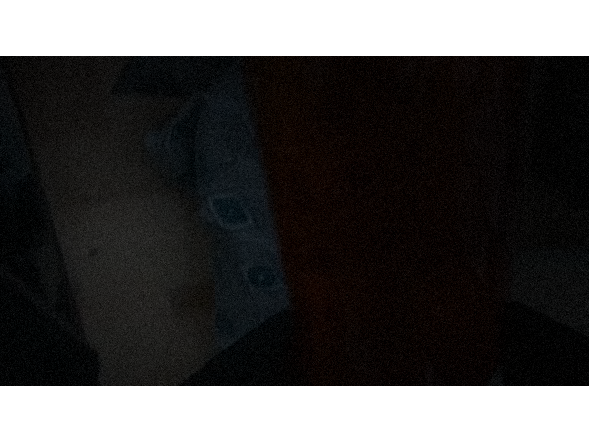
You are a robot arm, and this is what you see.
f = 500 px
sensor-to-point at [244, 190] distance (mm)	213
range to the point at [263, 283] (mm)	224
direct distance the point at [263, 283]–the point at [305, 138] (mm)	155
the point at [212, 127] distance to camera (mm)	212
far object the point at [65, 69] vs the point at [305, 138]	point at [65, 69]
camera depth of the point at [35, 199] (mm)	227
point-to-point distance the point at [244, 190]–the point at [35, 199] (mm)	89
